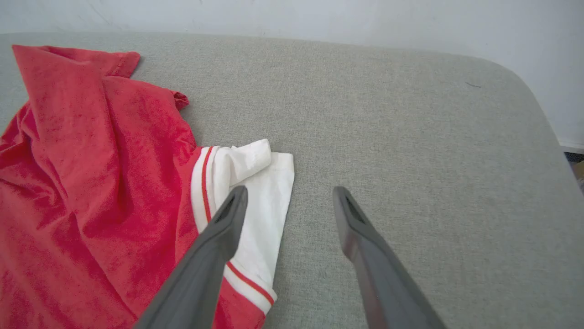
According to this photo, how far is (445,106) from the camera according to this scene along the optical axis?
0.890ft

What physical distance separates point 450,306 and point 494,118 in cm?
22.9

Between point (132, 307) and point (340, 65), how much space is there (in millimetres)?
336

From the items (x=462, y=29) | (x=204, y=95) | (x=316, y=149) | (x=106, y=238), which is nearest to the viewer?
(x=106, y=238)

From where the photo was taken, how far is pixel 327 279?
0.594 feet

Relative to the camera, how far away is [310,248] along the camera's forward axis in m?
0.191

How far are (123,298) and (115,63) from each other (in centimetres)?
26.7

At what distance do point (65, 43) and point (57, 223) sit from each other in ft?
1.190

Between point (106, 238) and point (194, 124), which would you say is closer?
point (106, 238)

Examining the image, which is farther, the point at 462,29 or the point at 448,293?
the point at 462,29

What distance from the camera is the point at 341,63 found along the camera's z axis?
1.023 ft

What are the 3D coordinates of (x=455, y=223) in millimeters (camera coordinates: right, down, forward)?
(150, 54, 200)

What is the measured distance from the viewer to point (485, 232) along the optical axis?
0.197 meters

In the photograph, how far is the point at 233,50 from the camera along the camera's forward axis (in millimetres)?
330

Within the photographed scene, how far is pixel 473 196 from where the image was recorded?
21.3 centimetres

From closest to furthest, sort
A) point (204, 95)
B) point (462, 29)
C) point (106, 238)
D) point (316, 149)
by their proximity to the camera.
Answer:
point (106, 238), point (316, 149), point (204, 95), point (462, 29)

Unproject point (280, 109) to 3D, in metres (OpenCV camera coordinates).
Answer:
(-0.012, -0.063, 0.264)

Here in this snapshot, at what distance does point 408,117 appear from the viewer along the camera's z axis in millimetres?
260

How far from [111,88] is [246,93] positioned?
136 millimetres

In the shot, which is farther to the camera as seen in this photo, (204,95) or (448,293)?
(204,95)

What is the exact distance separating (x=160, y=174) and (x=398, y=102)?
0.269 metres

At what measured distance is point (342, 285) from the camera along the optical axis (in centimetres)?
17.9

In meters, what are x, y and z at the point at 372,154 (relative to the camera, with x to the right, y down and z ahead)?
(0.085, -0.009, 0.233)
